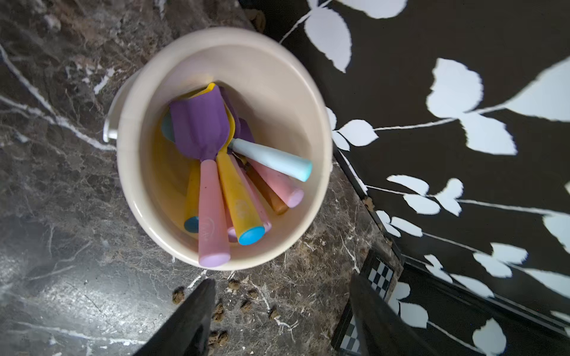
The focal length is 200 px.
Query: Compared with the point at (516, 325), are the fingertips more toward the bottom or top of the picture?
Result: top
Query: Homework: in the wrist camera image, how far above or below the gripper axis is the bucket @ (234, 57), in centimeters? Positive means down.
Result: -9.4
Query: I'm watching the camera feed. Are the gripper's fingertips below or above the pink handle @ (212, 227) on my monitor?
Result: below
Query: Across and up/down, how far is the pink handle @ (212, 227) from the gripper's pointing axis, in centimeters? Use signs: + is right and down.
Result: [-5.8, 2.9]
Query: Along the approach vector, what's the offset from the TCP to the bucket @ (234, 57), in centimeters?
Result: 16.7
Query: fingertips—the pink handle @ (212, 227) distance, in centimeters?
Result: 9.6
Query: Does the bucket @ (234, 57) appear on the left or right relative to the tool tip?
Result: left
